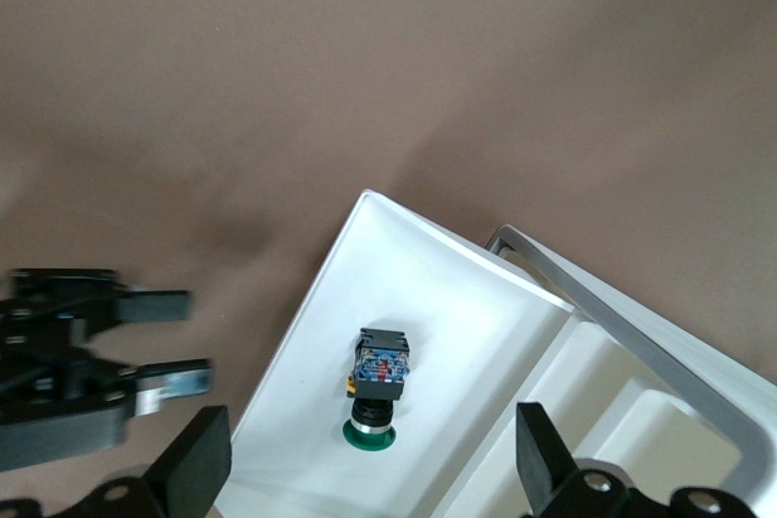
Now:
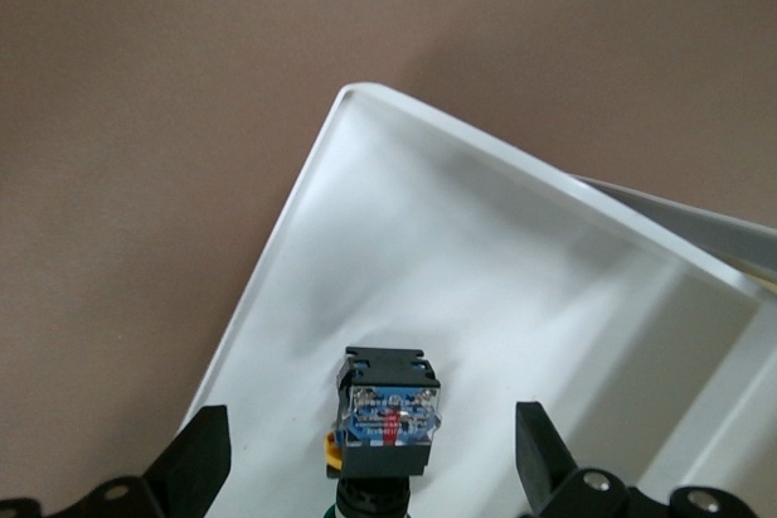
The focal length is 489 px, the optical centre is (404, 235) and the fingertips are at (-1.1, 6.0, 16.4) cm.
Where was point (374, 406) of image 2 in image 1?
[373, 359]
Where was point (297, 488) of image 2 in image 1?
[330, 410]
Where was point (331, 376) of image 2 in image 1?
[351, 344]
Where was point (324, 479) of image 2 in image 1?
[345, 399]
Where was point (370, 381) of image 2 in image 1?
[372, 346]
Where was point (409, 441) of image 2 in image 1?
[392, 380]
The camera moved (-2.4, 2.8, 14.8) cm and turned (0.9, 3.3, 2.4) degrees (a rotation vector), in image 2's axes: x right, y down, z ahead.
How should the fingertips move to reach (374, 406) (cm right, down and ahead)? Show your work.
Same point in image 1: (373, 359)
Lens distortion: small
With the camera's turn undone = (373, 359) rotated by (-0.9, -3.3, -2.4) degrees = (350, 370)
Parallax in y = 370 − 406 = -36 px
Pixels from centre = 370 − 235 = 135 px
Depth = (focal length × move down − pixels from centre × move ahead) / parallax = (489 × 2.8 − 135 × 14.8) / (-36) = (1369.2 − 1998) / (-36) = -628.8 / (-36) = 17.5 cm
Right of the camera = (x − centre x) × depth / focal length = (374 − 404) × 17.5 / 489 = -1.1 cm
Down from the camera = (y − centre y) × depth / focal length = (406 − 235) × 17.5 / 489 = 6.1 cm
Offset = (right, down, depth) − fingertips = (-1.1, 6.1, 17.5) − (-1.1, 6.0, 16.4) = (0.0, 0.1, 1.1) cm
Is that point where the fingertips would close? maybe
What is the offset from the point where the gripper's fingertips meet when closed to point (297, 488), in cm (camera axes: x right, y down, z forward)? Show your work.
Same point in image 1: (330, 410)
Lens distortion: small
With the camera's turn undone = (330, 410) rotated by (-0.9, -3.3, -2.4) degrees = (308, 424)
Parallax in y = 424 − 488 = -64 px
Pixels from centre = 424 − 235 = 189 px
Depth = (focal length × move down − pixels from centre × move ahead) / parallax = (489 × 2.8 − 189 × 14.8) / (-64) = (1369.2 − 2797.2) / (-64) = -1428 / (-64) = 22.3 cm
Right of the camera ≈ -4.9 cm
Down from the camera ≈ 11.7 cm
Offset = (right, down, depth) − fingertips = (-4.9, 11.7, 22.3) − (-1.1, 6.0, 16.4) = (-3.8, 5.7, 5.9) cm
Is that point where the fingertips would close? no
